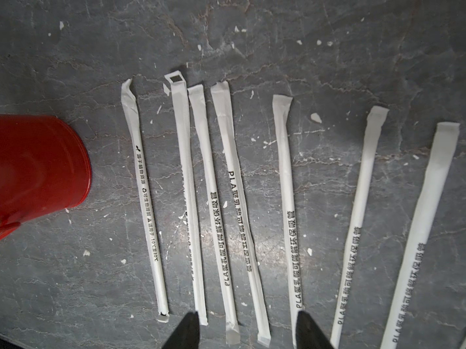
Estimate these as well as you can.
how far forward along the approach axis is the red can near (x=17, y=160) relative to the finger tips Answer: 10.1 centimeters
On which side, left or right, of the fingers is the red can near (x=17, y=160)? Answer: left
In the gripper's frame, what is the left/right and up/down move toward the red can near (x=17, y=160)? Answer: left: 18.2 centimeters, then up: 3.5 centimeters
